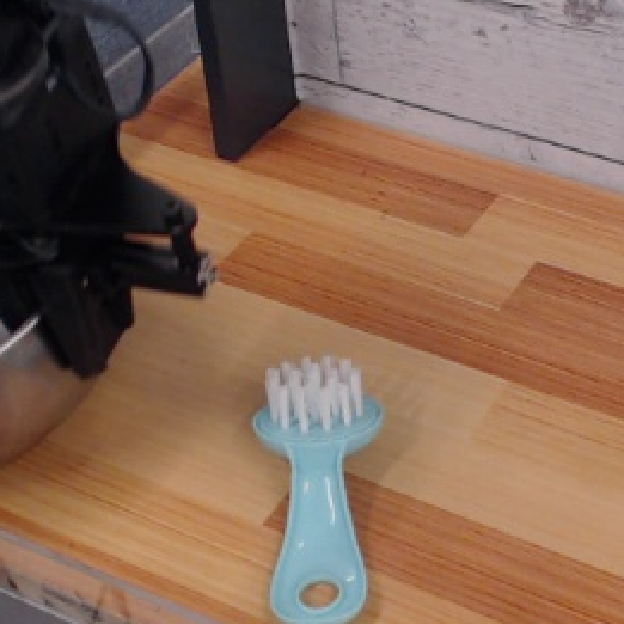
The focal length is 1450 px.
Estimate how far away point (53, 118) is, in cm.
39.1
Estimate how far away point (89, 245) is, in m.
0.41
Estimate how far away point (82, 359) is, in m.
0.44
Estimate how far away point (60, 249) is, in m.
0.41
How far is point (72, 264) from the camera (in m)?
0.41
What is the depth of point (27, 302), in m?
0.43
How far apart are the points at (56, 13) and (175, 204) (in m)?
0.06
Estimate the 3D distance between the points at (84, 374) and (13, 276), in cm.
4.1
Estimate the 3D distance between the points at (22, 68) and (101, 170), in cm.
4.7
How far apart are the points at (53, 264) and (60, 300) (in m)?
0.01
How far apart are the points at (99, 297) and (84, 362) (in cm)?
2.8
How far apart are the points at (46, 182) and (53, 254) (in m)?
0.03
